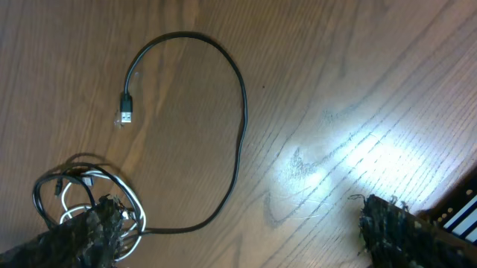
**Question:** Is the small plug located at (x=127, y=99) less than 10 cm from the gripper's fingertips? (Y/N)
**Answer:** N

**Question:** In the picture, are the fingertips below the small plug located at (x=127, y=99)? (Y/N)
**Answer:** Y

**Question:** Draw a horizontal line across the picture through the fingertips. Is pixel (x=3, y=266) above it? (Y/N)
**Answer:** N

